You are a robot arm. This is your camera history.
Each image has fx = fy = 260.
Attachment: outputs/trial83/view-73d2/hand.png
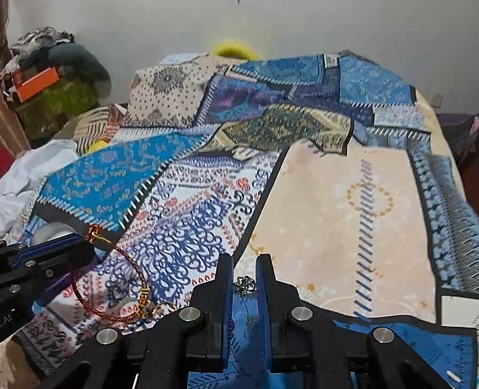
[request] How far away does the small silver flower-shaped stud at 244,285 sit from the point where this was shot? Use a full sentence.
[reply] The camera is separated from the small silver flower-shaped stud at 244,285 by 7.1 inches.
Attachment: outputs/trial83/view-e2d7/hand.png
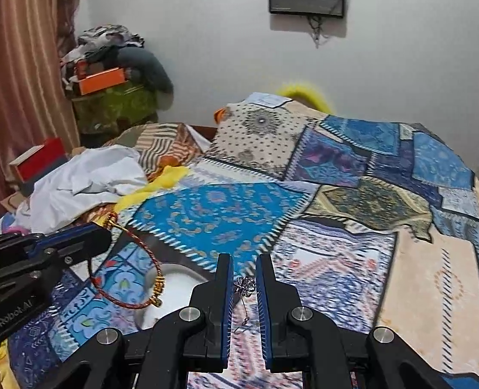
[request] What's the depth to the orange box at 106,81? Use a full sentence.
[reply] The picture puts the orange box at 106,81 at a depth of 51.2 inches.
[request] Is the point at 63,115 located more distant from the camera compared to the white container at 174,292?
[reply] Yes.
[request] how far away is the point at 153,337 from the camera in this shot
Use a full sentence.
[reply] In this image, the depth of the point at 153,337 is roughly 2.6 inches.
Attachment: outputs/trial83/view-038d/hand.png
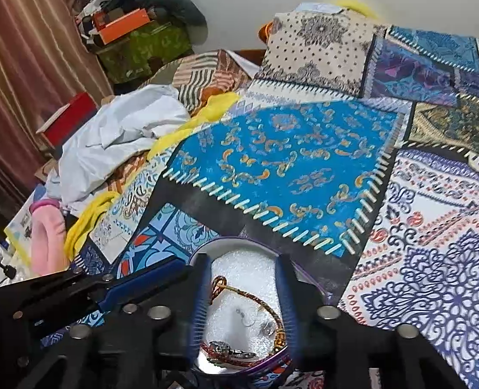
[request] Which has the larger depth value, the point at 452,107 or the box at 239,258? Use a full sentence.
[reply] Of the two, the point at 452,107 and the box at 239,258, the farther is the point at 452,107.
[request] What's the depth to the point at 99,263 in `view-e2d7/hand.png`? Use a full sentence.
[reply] The picture puts the point at 99,263 in `view-e2d7/hand.png` at a depth of 14.5 inches.
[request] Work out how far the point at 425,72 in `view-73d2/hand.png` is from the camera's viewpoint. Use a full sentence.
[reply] The point at 425,72 in `view-73d2/hand.png` is at a depth of 44.4 inches.
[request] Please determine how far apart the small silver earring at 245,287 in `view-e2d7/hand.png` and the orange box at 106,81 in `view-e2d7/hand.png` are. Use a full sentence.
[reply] Measured in 3D, the distance from the small silver earring at 245,287 in `view-e2d7/hand.png` to the orange box at 106,81 in `view-e2d7/hand.png` is 58.1 inches.
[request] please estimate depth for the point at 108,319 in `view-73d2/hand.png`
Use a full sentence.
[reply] In camera coordinates, the point at 108,319 in `view-73d2/hand.png` has a depth of 6.6 inches.
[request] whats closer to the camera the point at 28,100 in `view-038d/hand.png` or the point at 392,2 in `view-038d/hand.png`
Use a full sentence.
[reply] Of the point at 28,100 in `view-038d/hand.png` and the point at 392,2 in `view-038d/hand.png`, the camera is closer to the point at 392,2 in `view-038d/hand.png`.
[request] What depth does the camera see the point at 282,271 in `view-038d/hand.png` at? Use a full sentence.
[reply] In camera coordinates, the point at 282,271 in `view-038d/hand.png` has a depth of 4.2 inches.
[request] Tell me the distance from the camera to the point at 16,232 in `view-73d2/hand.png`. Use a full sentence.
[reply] The z-distance from the camera to the point at 16,232 in `view-73d2/hand.png` is 13.5 inches.
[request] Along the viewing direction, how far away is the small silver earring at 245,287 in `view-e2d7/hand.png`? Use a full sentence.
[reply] The range from the camera to the small silver earring at 245,287 in `view-e2d7/hand.png` is 12.2 inches.
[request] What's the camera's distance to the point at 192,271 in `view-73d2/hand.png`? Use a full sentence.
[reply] The z-distance from the camera to the point at 192,271 in `view-73d2/hand.png` is 7.6 inches.
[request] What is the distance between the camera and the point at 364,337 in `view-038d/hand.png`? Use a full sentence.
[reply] Seen from the camera, the point at 364,337 in `view-038d/hand.png` lies at a depth of 2.5 inches.
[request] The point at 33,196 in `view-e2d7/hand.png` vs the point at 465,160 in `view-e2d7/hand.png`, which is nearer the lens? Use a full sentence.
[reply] Between the point at 33,196 in `view-e2d7/hand.png` and the point at 465,160 in `view-e2d7/hand.png`, the one that comes first in depth is the point at 33,196 in `view-e2d7/hand.png`.
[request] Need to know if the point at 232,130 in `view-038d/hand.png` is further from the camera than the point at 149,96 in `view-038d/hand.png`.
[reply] No.
